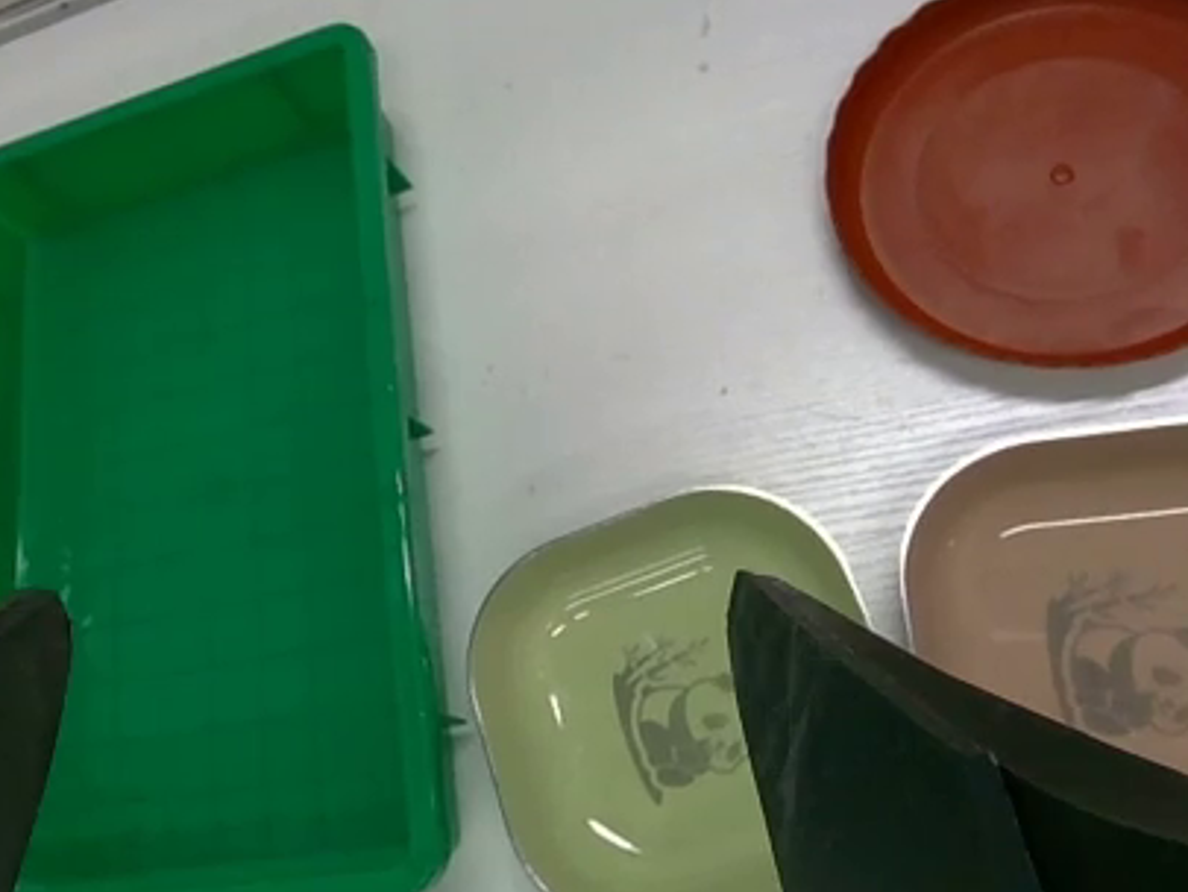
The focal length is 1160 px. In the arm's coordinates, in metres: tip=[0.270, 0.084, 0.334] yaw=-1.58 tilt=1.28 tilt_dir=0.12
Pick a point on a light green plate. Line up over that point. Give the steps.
Light green plate: pixel (667, 696)
Going straight down, the gripper lands at: (749, 802)
Gap right in the picture ≈ -0.026 m
Gap up in the picture ≈ 0.039 m
Picture right, in the arm's axes = (cos(yaw), sin(yaw)) = (cos(-1.58), sin(-1.58)) = (-0.009, -1.000)
Picture up, in the arm's axes = (-sin(yaw), cos(yaw)) = (1.000, -0.009)
Move = gap right * picture right + gap up * picture up = -0.026 * (-0.009, -1.000) + 0.039 * (1.000, -0.009) = (0.039, 0.026) m
Target = tip + move = (0.270, 0.084) + (0.039, 0.026) = (0.309, 0.110) m
Distance to move = sqrt(0.039^2 + 0.026^2) = 0.047 m
Lined up to begin with (within 0.02 m)? 0.047 >= 0.02, so no
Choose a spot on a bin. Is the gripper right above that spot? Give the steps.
Bin: pixel (183, 482)
Going straight down, the gripper lands at: (749, 802)
Gap right in the picture ≈ -0.243 m
Gap up in the picture ≈ 0.154 m
Picture right, in the arm's axes = (cos(yaw), sin(yaw)) = (cos(-1.58), sin(-1.58)) = (-0.009, -1.000)
Picture up, in the arm's axes = (-sin(yaw), cos(yaw)) = (1.000, -0.009)
Move = gap right * picture right + gap up * picture up = -0.243 * (-0.009, -1.000) + 0.154 * (1.000, -0.009) = (0.156, 0.242) m
Target = tip + move = (0.270, 0.084) + (0.156, 0.242) = (0.426, 0.326) m
Distance to move = sqrt(0.156^2 + 0.242^2) = 0.288 m
Lined up (within 0.02 m)? 0.288 >= 0.02, so no
